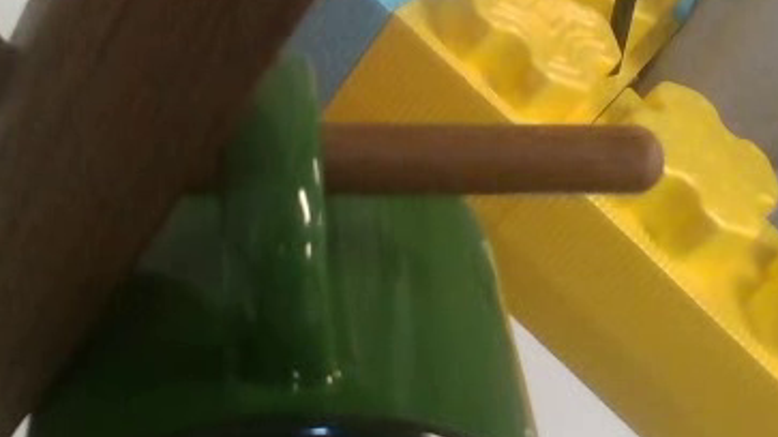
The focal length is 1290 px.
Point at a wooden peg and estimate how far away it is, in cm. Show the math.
Location: (494, 157)
Edge pixels: (324, 160), (663, 160)
Size in the image = 663 - 324 = 339 px
Actual size ≈ 4.4 cm
Distance = focal length · actual size / size in the image = 1290 · 4.4 / 339 = 16.7 cm
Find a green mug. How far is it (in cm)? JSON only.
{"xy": [279, 403], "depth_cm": 16.0}
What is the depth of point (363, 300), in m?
0.179
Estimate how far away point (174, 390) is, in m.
0.167
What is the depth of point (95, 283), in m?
0.169
